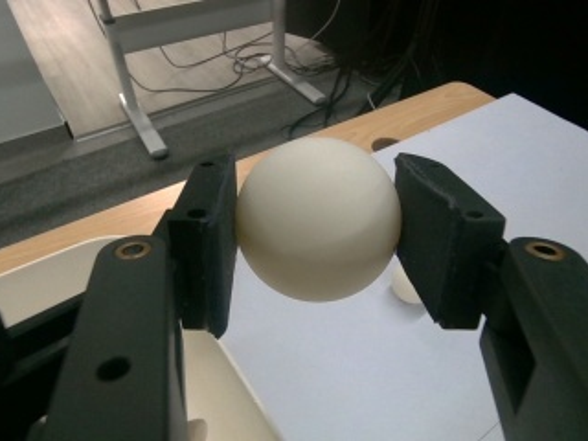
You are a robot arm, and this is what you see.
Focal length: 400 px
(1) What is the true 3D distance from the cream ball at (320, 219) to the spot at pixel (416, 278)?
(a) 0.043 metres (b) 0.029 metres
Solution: b
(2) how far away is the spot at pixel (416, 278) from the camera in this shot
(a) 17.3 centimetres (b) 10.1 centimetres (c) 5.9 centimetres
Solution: b
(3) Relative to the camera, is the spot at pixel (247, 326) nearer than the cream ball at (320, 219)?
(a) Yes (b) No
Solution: b
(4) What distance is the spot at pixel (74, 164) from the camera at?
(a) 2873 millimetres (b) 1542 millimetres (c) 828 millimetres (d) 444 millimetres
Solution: b
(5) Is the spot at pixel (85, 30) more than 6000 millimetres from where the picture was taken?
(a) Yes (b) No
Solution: b
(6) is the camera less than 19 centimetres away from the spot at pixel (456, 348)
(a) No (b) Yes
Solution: a
